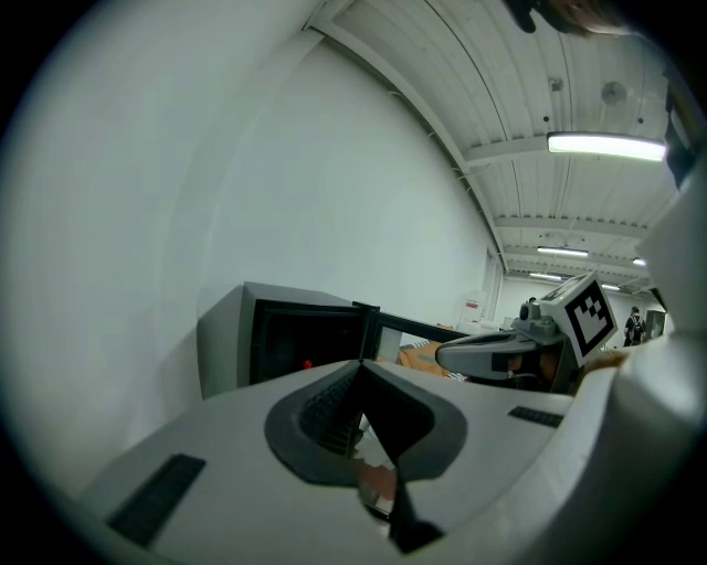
How far is pixel (457, 269) from where the picture was taken? In metres, please. No need to be exact. Digits only.
1.9
How far does the camera sit from pixel (232, 238)? In metres, please. No need to be exact. Digits only.
0.5
Is pixel (390, 201) in front of pixel (450, 169), as seen from the camera?
Yes.
